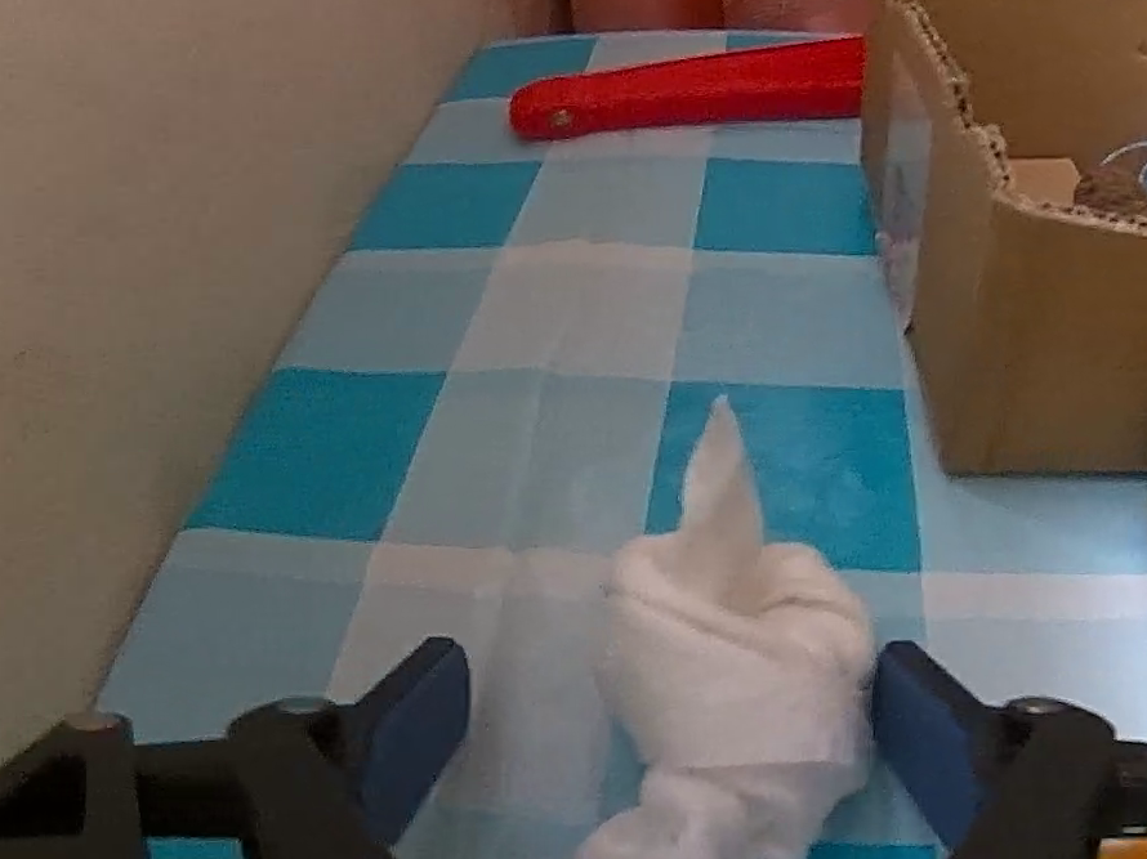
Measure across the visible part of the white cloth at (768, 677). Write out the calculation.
True size ≈ 3.8 cm
Endpoints: (605, 651), (867, 694)
Size in the image = √((867 − 605)² + (694 − 651)²) = 266 px
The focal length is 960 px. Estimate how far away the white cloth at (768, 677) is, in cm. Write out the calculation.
Distance from the camera = focal length × true size / size in the image = 960 × 3.8 / 266 = 13.7 cm
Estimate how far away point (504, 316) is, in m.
0.251
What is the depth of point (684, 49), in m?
0.378
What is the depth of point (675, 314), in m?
0.247
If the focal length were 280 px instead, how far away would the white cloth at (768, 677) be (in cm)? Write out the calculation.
Distance from the camera = focal length × true size / size in the image = 280 × 3.8 / 266 = 4.0 cm
